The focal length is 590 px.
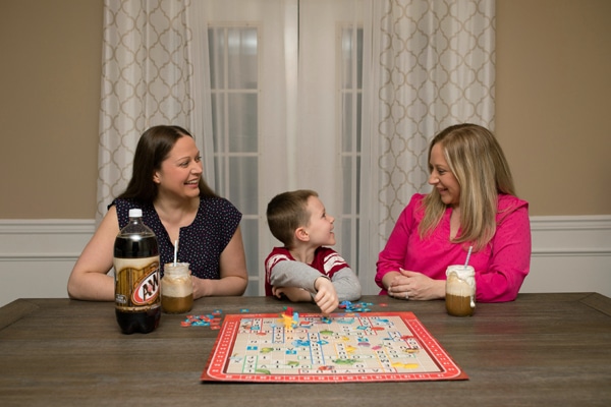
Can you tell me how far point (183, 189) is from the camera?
205 centimetres

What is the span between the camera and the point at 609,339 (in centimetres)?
134

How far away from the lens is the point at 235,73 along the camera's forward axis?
320cm

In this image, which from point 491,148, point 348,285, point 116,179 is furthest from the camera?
point 116,179

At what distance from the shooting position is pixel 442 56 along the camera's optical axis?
10.4ft

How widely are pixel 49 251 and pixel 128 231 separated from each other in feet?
7.13

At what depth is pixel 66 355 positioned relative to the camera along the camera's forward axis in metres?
1.24

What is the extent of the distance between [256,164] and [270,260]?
1.50m

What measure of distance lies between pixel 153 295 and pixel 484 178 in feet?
3.93

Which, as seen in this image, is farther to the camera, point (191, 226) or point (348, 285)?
point (191, 226)

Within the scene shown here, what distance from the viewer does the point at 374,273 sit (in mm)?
3256

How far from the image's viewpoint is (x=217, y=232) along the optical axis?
7.13 ft

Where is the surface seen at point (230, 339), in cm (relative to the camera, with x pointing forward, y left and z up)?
(133, 17, -31)

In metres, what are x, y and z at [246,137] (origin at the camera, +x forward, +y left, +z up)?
(3.24, 0.32, 0.36)

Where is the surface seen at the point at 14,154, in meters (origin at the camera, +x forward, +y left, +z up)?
(3.25, 1.61, 0.27)

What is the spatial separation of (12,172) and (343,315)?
2.49 m

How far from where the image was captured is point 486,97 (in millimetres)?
3174

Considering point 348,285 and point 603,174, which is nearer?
point 348,285

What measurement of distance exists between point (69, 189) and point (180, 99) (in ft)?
2.68

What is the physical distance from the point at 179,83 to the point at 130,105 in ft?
0.93

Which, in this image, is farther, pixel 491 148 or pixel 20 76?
pixel 20 76

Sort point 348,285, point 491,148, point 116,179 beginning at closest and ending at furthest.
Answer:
point 348,285
point 491,148
point 116,179

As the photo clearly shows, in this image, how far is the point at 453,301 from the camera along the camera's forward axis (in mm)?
1524
